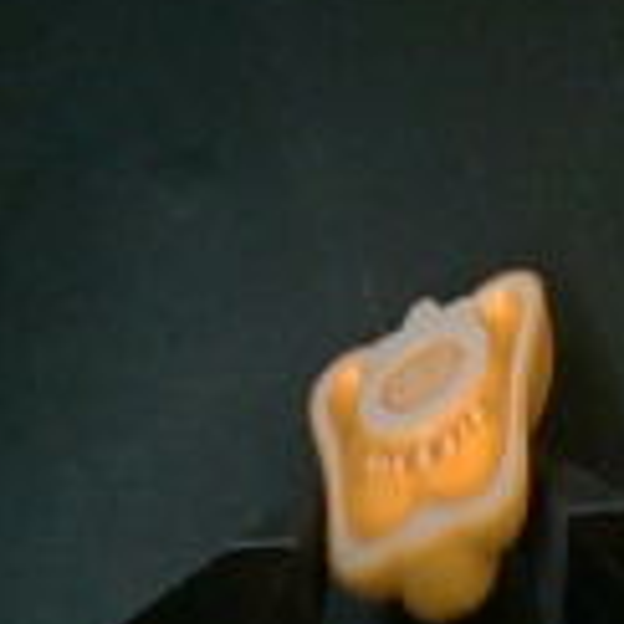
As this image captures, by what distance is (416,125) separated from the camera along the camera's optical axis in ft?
0.633

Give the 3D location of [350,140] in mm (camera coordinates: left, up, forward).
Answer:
(-10, 31, 195)

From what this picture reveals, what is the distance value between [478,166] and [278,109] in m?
0.050

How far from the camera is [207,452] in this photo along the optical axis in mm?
186

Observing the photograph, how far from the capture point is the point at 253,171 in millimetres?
198

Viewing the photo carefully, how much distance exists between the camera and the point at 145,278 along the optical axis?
7.77 inches

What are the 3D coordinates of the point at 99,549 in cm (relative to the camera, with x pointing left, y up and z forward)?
(4.8, -4.1, 18.6)

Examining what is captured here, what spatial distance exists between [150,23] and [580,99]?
0.353ft

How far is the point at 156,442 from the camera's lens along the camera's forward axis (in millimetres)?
189

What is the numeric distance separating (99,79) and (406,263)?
86 mm

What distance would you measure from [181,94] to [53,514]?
0.267ft

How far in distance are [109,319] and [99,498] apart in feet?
0.104

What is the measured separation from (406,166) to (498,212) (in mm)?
23

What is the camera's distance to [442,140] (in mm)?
191

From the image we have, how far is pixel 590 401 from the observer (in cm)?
17.3

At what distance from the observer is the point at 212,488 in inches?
7.26

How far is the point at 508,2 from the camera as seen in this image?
0.195m

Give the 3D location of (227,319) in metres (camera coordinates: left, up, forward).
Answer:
(0.019, -0.002, 0.192)
